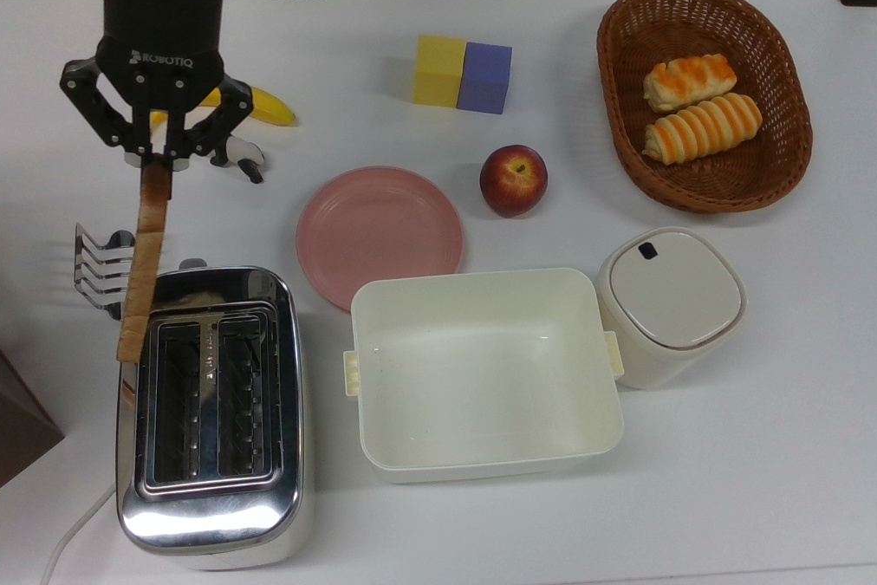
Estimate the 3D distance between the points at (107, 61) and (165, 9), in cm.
6.8
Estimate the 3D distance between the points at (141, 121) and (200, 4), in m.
0.102
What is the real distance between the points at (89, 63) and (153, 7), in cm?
7.9
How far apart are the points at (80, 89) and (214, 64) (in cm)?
9.1
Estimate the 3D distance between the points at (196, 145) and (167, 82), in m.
0.052
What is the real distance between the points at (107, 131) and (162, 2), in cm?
11.8
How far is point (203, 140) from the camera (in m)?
0.564
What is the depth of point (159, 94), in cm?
53.5
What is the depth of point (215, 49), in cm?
51.9
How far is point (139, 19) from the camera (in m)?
0.476
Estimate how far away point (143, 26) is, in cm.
47.8
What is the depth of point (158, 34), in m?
0.481
